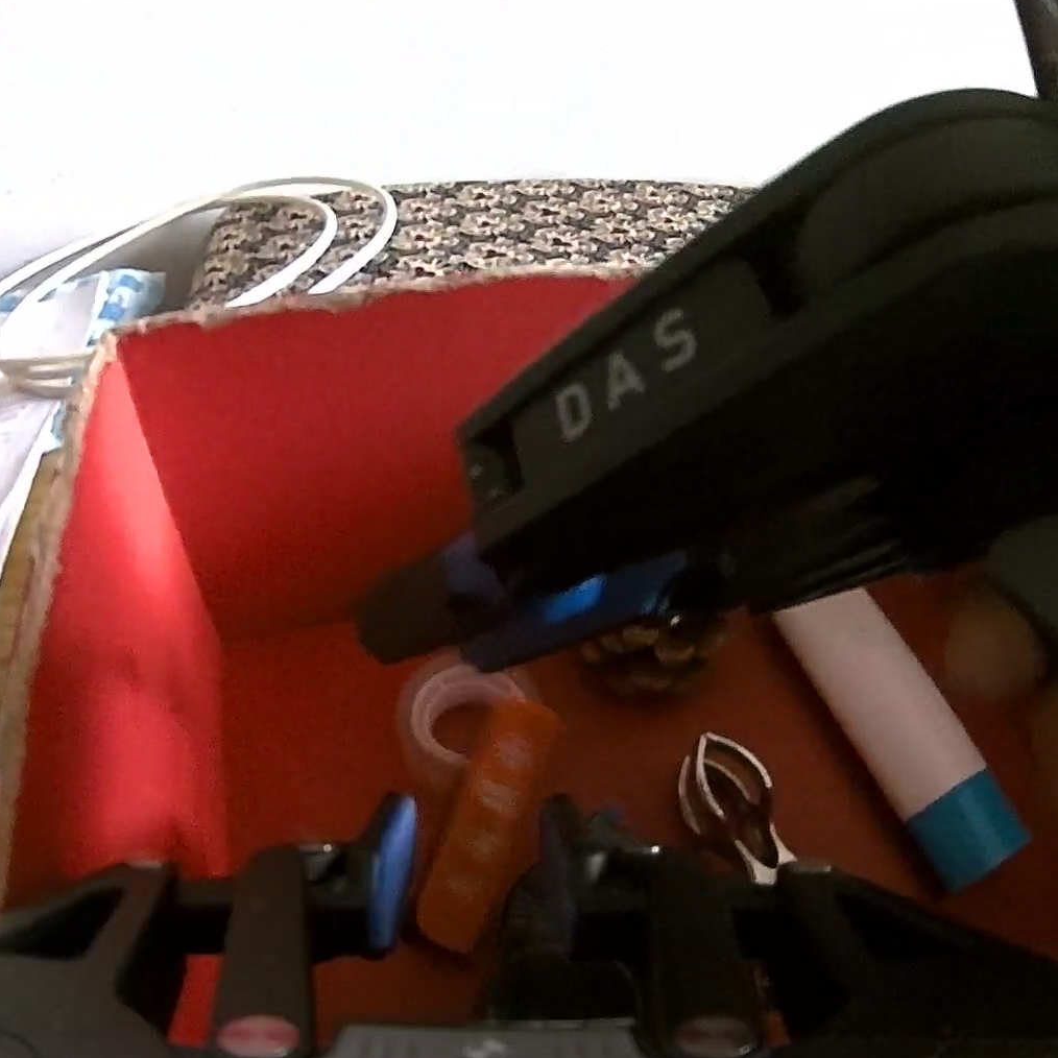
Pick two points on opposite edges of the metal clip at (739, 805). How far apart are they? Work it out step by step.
Actual size ≈ 2.8 cm
Edge pixels: (683, 822), (773, 796)
Size in pixels = √((773 − 683)² + (822 − 796)²) = 94 px
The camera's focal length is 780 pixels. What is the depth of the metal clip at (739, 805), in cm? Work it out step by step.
Depth = focal length × actual size / size in pixels = 780 × 2.8 / 94 = 23.2 cm
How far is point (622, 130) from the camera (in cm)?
51.1
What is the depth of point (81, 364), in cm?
34.6
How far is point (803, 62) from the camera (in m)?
0.465
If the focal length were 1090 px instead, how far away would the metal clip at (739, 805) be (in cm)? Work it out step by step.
Depth = focal length × actual size / size in pixels = 1090 × 2.8 / 94 = 32.5 cm
